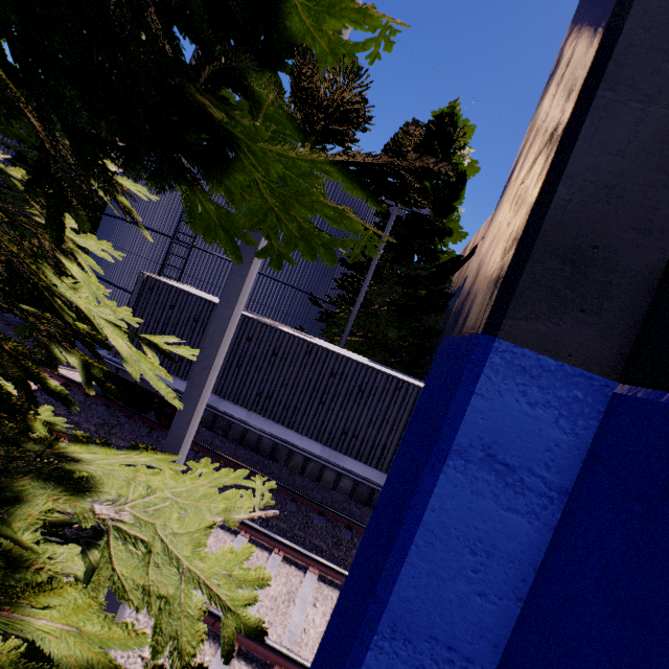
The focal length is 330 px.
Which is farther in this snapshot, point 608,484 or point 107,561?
point 107,561

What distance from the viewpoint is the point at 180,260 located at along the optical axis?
1534 cm

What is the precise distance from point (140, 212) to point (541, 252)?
61.1 feet

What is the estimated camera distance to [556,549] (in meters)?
1.21

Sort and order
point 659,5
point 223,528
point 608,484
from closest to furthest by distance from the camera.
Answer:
point 608,484 → point 659,5 → point 223,528

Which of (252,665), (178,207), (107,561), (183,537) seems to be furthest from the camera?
(178,207)

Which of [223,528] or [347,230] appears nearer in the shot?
[347,230]

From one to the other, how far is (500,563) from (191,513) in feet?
6.49

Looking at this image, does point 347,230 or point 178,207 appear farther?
point 178,207

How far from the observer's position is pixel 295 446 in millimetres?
8648

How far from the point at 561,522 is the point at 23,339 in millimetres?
3774

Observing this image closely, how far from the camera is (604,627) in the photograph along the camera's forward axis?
0.92 m

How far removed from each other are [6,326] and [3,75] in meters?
15.4

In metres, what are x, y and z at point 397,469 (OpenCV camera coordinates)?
(0.38, 0.80, 1.98)

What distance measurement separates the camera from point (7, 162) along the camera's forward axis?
20.4 meters

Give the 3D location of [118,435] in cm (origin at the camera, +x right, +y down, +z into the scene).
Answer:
(-574, 268, 890)

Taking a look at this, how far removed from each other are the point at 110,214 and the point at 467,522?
69.6ft

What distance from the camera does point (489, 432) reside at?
51.4 inches

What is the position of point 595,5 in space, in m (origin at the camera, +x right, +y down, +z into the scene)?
(1.30, -1.64, 1.67)

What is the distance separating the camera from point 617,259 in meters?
1.26

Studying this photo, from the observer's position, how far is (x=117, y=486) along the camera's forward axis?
2.24 m

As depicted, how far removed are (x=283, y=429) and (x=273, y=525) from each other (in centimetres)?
222

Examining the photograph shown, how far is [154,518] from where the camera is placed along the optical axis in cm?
218
